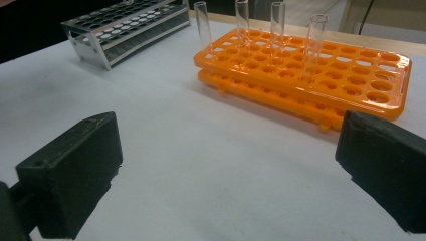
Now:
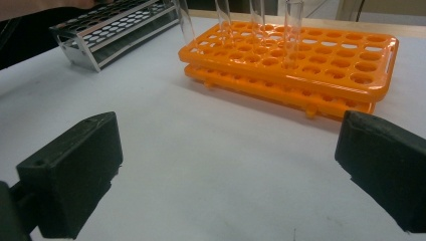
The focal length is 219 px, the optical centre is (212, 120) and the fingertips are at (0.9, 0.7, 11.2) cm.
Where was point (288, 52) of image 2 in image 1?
[305, 65]
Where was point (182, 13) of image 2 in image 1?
[202, 18]
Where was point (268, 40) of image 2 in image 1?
[284, 51]
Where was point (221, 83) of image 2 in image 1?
[234, 91]
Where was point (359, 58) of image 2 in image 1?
[374, 76]
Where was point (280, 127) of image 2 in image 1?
[293, 138]
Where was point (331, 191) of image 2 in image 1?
[344, 205]
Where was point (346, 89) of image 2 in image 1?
[362, 107]
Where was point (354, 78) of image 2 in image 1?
[370, 97]
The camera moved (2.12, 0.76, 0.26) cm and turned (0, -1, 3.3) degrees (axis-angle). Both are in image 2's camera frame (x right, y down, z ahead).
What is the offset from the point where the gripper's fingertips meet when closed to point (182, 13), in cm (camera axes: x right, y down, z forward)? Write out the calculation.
Match in image 1: (202, 18)
Lens distortion: small
Without the rotation = (202, 18) rotated by (0, 1, -3.3) degrees = (200, 19)
Parallax in x = 200 - 182 = 18 px
Pixels from centre = 200 - 212 = -12 px
Depth = (focal length * move right - pixels from centre * move ahead) / parallax = (219 * 2.12 - (-12) * 0.26) / 18 = (464.28 - (-3.12)) / 18 = 467.4 / 18 = 26.0 cm
Right of the camera = (x - centre x) * depth / focal length = (182 - 212) * 26.0 / 219 = -3.6 cm
Down from the camera = (y - centre y) * depth / focal length = (13 - 120) * 26.0 / 219 = -12.7 cm
Offset = (right, down, depth) - fingertips = (-3.6, -12.7, 26.0) - (0.9, 0.7, 11.2) = (-4.5, -13.4, 14.8) cm
Is that point where the fingertips would close? no
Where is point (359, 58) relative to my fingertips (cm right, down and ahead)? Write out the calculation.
Match in image 1: (374, 76)
Lens distortion: small
Without the rotation = (374, 76) rotated by (0, 1, -3.3) degrees = (377, 66)
Parallax in x = 377 - 359 = 18 px
Pixels from centre = 377 - 212 = 165 px
Depth = (focal length * move right - pixels from centre * move ahead) / parallax = (219 * 2.12 - 165 * 0.26) / 18 = (464.28 - 42.9) / 18 = 421.38 / 18 = 23.4 cm
Right of the camera = (x - centre x) * depth / focal length = (359 - 212) * 23.4 / 219 = 15.7 cm
Down from the camera = (y - centre y) * depth / focal length = (58 - 120) * 23.4 / 219 = -6.6 cm
Offset = (right, down, depth) - fingertips = (15.7, -6.6, 23.4) - (0.9, 0.7, 11.2) = (14.8, -7.3, 12.2) cm
Is that point where the fingertips would close? no
